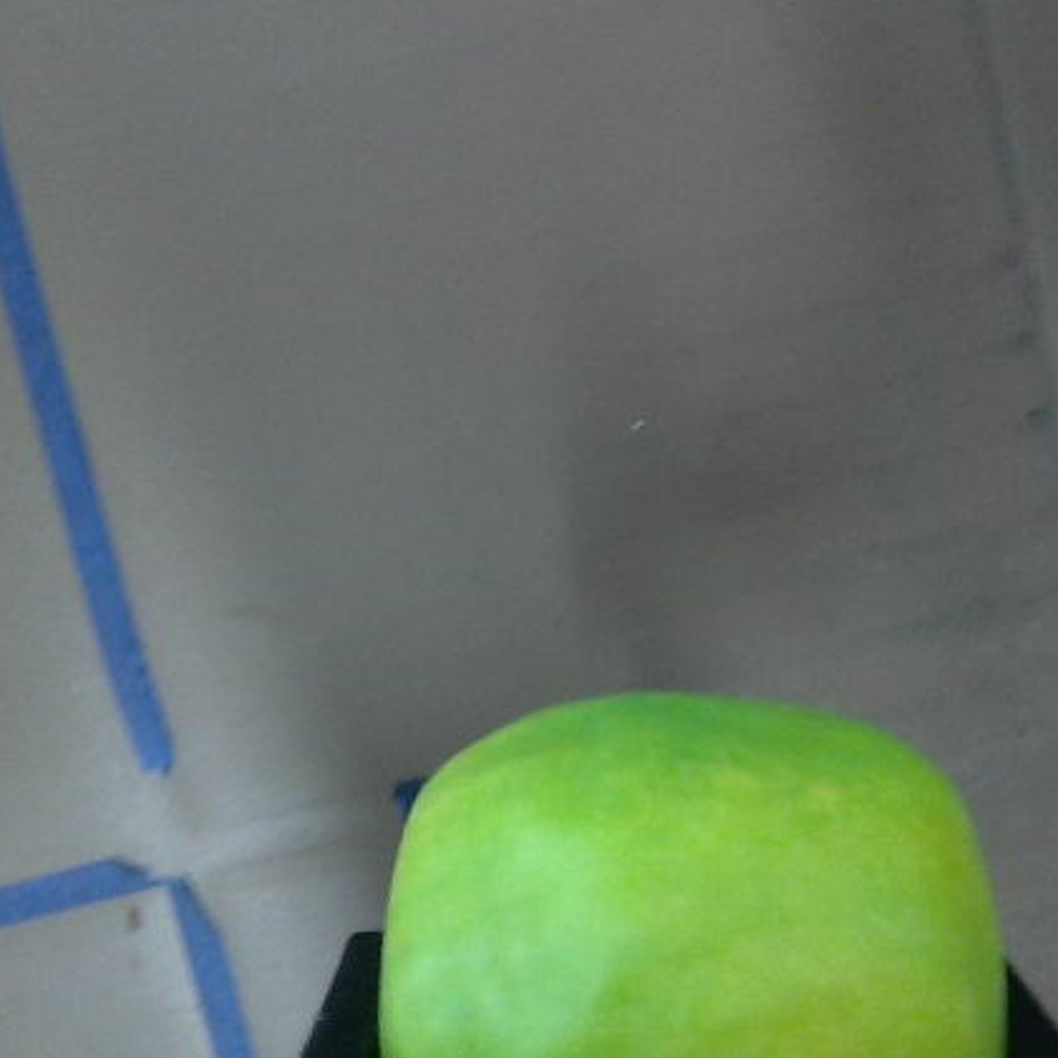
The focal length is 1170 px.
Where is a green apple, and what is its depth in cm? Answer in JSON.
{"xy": [693, 923], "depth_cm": 11.6}
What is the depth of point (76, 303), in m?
0.279
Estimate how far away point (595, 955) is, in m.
0.115
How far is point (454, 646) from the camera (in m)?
0.289
